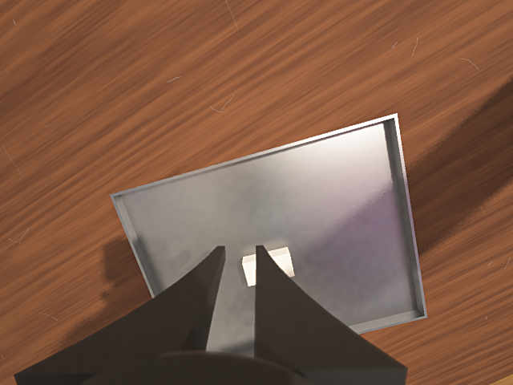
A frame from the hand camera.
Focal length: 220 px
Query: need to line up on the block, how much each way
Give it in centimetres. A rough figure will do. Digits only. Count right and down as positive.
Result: +3, +5
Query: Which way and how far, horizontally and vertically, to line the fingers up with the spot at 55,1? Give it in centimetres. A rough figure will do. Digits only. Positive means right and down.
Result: -16, -18
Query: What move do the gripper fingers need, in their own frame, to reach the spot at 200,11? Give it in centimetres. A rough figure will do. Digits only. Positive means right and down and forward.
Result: -4, -17, +11
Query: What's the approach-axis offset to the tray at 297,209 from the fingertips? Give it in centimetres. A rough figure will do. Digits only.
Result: 10
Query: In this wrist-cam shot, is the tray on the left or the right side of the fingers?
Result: right
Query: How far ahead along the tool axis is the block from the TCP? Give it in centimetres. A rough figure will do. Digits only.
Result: 8
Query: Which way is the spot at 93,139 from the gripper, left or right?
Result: left
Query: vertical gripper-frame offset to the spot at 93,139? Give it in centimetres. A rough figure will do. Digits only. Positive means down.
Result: -6
